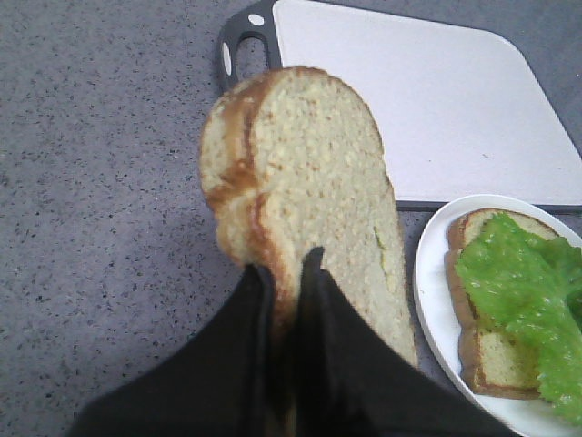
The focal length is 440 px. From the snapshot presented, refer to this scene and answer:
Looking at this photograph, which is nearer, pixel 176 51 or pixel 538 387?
pixel 538 387

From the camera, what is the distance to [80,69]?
1.122ft

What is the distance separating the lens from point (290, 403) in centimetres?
11.0

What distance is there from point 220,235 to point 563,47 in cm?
63.1

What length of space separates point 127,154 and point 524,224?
0.31 metres

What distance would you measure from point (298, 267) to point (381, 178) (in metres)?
0.07

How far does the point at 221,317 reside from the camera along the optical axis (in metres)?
0.09

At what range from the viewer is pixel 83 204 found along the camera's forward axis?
287 millimetres

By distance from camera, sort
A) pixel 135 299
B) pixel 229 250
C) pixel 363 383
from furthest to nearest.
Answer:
pixel 135 299 → pixel 229 250 → pixel 363 383

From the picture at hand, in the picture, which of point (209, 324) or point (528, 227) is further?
point (528, 227)

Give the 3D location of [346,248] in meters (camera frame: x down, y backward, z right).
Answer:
(0.017, -0.146, 0.018)

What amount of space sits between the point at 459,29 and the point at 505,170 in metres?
0.20

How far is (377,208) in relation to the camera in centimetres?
16.9

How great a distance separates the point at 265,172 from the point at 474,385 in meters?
0.23

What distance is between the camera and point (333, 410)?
0.07 m

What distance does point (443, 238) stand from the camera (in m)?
0.35

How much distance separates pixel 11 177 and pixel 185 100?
13.4 centimetres

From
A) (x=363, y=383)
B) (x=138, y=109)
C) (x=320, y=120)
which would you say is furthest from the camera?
(x=138, y=109)

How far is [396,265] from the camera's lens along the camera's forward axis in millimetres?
173

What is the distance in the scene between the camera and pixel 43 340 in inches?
9.46

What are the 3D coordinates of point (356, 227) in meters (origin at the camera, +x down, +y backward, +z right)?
(0.010, -0.154, 0.023)

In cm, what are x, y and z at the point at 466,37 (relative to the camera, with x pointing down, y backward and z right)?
(-18.5, -51.8, 20.1)
